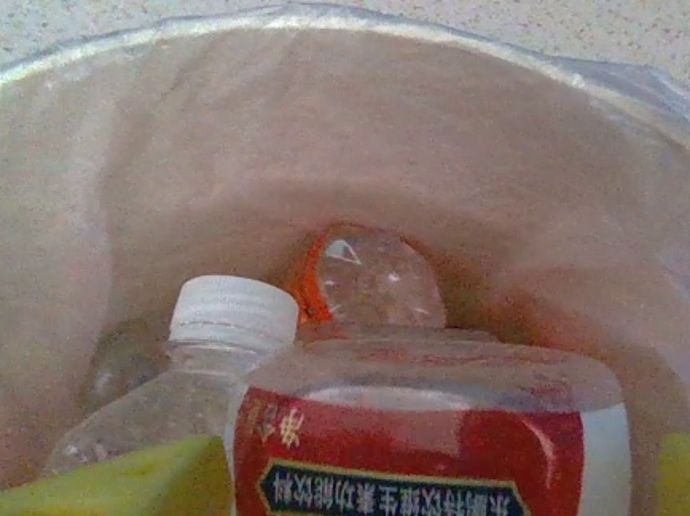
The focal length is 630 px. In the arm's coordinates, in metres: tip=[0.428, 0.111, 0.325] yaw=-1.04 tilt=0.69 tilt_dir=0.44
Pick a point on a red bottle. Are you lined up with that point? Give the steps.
Red bottle: pixel (411, 481)
Spot straight below the gripper: (440, 464)
Error right in the picture ~ -0.004 m
Error up in the picture ~ -0.001 m
Picture right, in the arm's axes = (cos(yaw), sin(yaw)) = (cos(-1.04), sin(-1.04)) = (0.506, -0.862)
Picture up, in the arm's axes = (-sin(yaw), cos(yaw)) = (0.862, 0.506)
Move = error right * picture right + error up * picture up = -0.004 * (0.506, -0.862) + (-0.001) * (0.862, 0.506) = (-0.003, 0.003) m
Target = tip + move = (0.428, 0.111) + (-0.003, 0.003) = (0.425, 0.114) m
Length of the move = sqrt((-0.003)**2 + 0.003**2) = 0.004 m
Lined up (within 0.02 m)? 0.004 < 0.02, so yes
